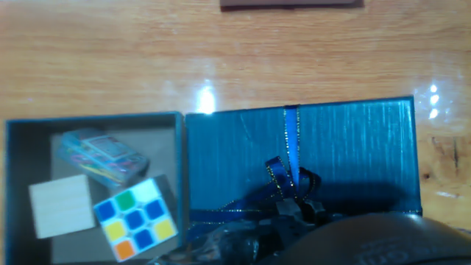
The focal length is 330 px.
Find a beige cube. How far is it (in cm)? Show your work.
Location: (62, 206)
Edge pixels: (32, 212), (91, 200)
Size in pixels = √((91 − 32)² + (212 − 200)²) = 60 px
Physical size ≈ 5.1 cm
Depth = focal length × physical size / size in pixels = 330 × 5.1 / 60 = 28.0 cm
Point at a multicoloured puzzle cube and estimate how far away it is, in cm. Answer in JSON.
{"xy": [136, 219], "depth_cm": 29.2}
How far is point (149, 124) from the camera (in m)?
0.34
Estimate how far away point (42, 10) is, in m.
0.36
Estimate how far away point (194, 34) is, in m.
0.36
